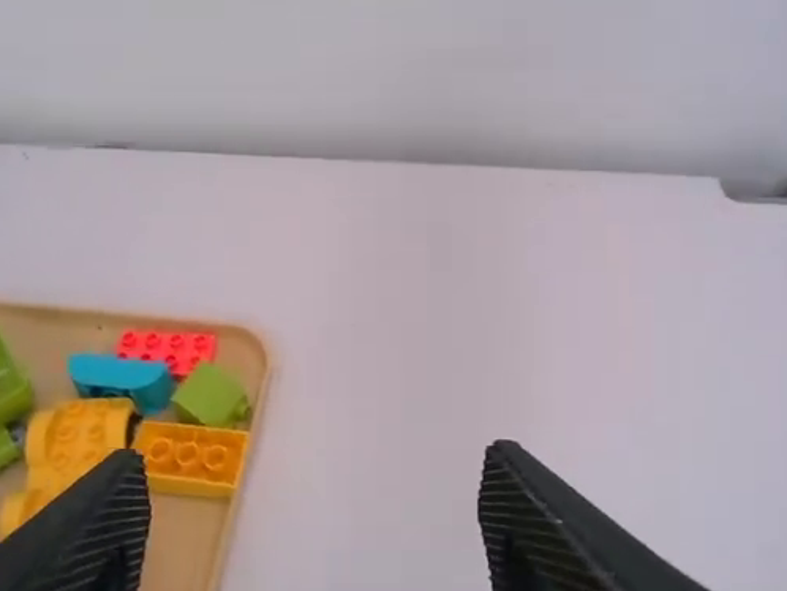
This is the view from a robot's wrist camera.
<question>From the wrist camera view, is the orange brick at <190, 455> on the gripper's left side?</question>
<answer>yes</answer>
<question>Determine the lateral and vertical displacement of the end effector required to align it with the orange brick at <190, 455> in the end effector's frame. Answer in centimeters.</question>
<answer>left 6.8 centimeters; down 17.6 centimeters</answer>
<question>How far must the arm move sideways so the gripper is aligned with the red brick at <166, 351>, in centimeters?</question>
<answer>left 9.6 centimeters</answer>
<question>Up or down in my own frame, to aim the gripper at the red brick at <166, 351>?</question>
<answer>down</answer>
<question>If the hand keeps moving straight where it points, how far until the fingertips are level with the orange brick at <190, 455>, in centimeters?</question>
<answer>roughly 18.4 centimeters</answer>
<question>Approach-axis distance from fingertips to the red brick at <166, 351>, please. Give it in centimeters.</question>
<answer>roughly 26.0 centimeters</answer>
